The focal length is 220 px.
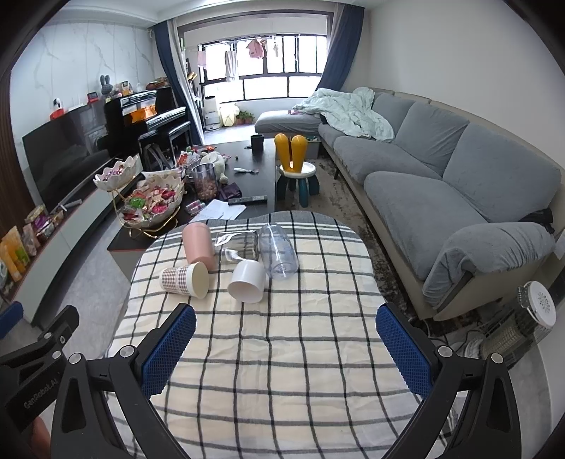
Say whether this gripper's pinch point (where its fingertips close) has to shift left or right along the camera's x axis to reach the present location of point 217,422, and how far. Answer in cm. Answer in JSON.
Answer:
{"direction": "left", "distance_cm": 10.6}

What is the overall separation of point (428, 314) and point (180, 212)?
3.424ft

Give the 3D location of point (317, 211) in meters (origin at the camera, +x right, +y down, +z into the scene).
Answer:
(0.219, -0.215, 1.500)

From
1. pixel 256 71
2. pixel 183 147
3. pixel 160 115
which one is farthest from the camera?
pixel 256 71

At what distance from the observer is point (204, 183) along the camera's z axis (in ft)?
2.75

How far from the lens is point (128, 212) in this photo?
2.168 ft

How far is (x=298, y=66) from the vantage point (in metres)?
3.47

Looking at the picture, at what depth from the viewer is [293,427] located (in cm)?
23.6

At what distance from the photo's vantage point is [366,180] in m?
1.12

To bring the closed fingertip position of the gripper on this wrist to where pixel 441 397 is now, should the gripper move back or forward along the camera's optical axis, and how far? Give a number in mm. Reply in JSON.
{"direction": "back", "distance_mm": 89}

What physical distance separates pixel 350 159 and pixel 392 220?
2.074 ft

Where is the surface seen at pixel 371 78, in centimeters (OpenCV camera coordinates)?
(128.6, -247.2, 239.8)

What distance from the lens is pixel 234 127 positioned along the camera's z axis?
3985 millimetres

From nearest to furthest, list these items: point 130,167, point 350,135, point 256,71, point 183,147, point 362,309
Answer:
point 362,309, point 130,167, point 350,135, point 183,147, point 256,71

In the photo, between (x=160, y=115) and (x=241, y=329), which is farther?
(x=160, y=115)

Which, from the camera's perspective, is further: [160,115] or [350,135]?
[160,115]

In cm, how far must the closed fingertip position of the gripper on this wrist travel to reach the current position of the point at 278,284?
32.1

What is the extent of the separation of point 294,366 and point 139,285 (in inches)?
15.86

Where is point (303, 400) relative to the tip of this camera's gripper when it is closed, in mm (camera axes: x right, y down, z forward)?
(26, 208, 142)

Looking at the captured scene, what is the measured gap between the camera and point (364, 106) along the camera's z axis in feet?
6.53

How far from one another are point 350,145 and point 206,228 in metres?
1.29

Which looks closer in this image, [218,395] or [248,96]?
[218,395]

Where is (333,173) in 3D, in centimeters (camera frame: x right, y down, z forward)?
(45.5, -65.7, 198.0)

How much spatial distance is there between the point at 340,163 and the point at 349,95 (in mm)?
1241

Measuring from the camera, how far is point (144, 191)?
2.554ft

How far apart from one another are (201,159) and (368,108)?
1919 millimetres

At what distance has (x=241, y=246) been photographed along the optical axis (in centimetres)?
53.0
